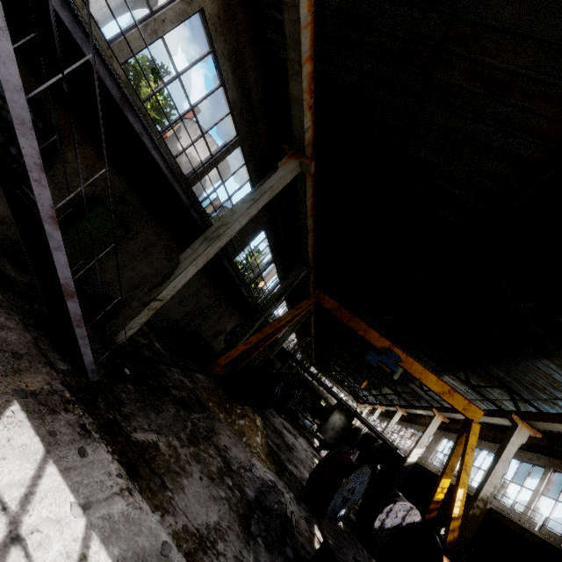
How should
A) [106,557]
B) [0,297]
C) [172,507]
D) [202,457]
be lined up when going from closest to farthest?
[106,557]
[172,507]
[0,297]
[202,457]

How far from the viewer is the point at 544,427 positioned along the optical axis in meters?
11.3

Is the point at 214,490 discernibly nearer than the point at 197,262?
Yes

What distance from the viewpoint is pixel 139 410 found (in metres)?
5.57

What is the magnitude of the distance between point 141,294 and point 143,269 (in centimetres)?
354

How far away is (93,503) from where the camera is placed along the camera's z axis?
312 centimetres

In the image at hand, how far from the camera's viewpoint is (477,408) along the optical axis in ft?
41.2

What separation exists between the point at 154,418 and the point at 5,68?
579 centimetres

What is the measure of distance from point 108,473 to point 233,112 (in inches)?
400

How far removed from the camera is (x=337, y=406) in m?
12.5

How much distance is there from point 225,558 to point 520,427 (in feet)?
46.0

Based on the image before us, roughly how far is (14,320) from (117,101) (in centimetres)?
414

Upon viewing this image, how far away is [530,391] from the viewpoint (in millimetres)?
13406

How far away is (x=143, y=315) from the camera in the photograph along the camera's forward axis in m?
7.55

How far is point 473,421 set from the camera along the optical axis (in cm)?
1206

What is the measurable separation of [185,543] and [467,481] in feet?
39.6

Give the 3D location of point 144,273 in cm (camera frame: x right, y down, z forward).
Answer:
(-528, -29, 1088)

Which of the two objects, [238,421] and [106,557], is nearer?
[106,557]

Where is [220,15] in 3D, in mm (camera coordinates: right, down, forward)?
(-1587, -7009, 7414)

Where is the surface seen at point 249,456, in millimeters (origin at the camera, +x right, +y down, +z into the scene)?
(-919, 5163, 8281)

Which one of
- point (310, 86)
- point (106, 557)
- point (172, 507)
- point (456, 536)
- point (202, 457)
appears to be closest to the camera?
point (106, 557)

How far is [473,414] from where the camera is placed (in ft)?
41.0

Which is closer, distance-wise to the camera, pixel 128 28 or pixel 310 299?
pixel 128 28
